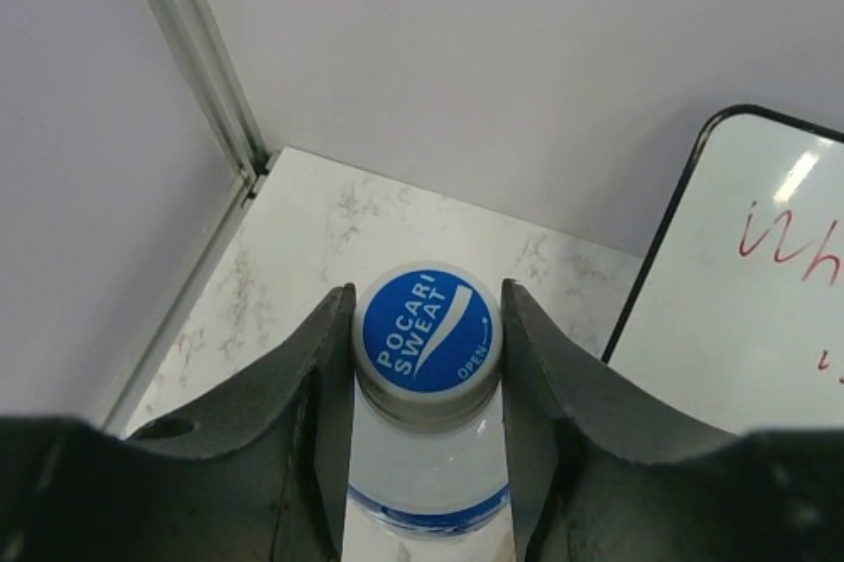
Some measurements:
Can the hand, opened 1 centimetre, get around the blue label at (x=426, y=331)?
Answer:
no
